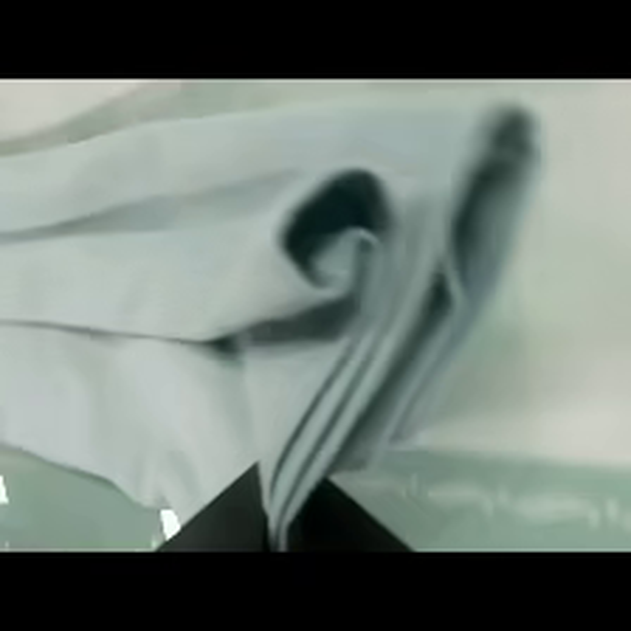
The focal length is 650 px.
Question: How far is the point at (604, 404) from where the picture was taken?
Answer: 20.7 centimeters

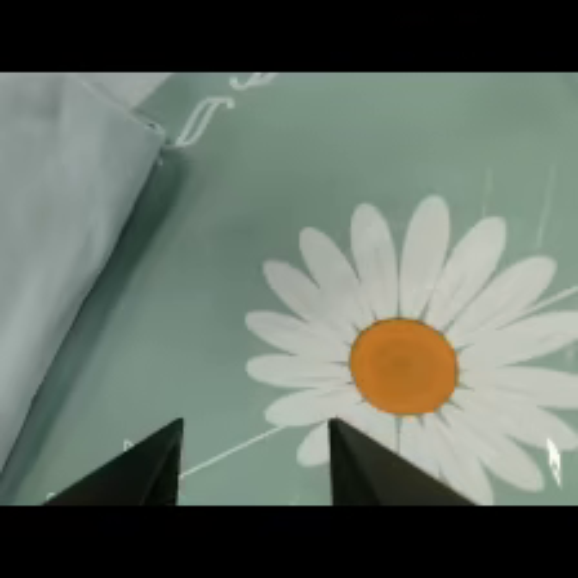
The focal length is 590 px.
Question: How far is the point at (421, 447) from where the picture was taken?
Answer: 23.7 centimeters

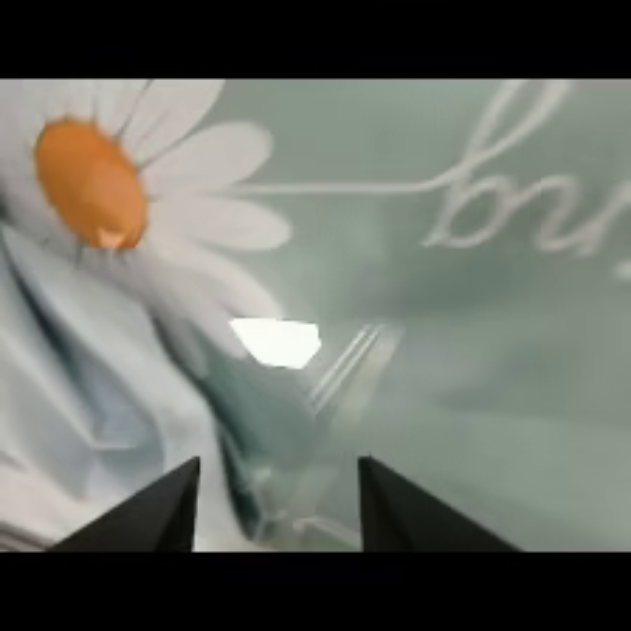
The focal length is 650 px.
Question: How far is the point at (161, 530) from where the picture was taken?
Answer: 14.7 centimeters

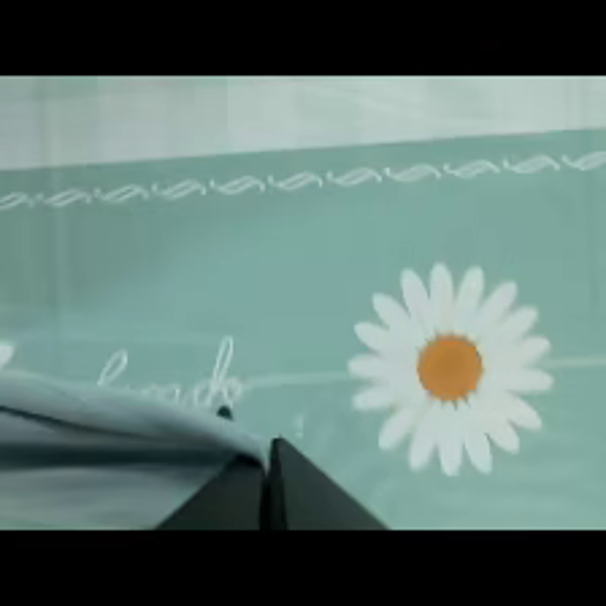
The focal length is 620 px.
Question: How far is the point at (328, 223) from where the picture was taken?
Answer: 38.9 centimeters

